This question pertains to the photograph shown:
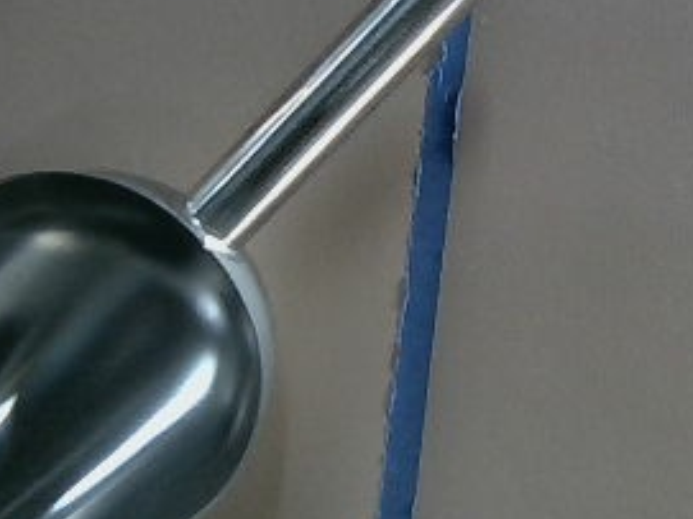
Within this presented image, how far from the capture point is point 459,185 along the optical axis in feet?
1.099

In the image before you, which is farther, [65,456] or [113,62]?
[113,62]

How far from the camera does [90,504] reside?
323mm

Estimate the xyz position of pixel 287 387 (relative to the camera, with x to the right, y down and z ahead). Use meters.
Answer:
(-0.016, 0.036, 0.343)

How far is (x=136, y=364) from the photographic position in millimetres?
316

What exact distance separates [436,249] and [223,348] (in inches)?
2.60

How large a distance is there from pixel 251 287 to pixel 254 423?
0.036 m

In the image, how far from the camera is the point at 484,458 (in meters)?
0.338

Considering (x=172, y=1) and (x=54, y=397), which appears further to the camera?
(x=172, y=1)

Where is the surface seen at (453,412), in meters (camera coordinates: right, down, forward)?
(0.031, 0.044, 0.338)

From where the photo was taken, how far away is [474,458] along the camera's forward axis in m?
0.338

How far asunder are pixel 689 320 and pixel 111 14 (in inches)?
7.32

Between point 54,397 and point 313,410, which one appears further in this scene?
point 313,410

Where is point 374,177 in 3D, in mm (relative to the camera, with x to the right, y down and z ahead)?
(8, -23, 337)

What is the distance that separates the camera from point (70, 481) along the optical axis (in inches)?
12.72

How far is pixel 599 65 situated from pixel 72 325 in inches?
6.24

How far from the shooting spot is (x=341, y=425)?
0.342 metres

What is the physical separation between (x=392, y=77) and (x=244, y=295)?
0.066 meters

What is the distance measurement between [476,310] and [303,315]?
0.161 ft

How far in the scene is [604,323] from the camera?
332 millimetres

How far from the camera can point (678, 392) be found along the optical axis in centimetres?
33.1
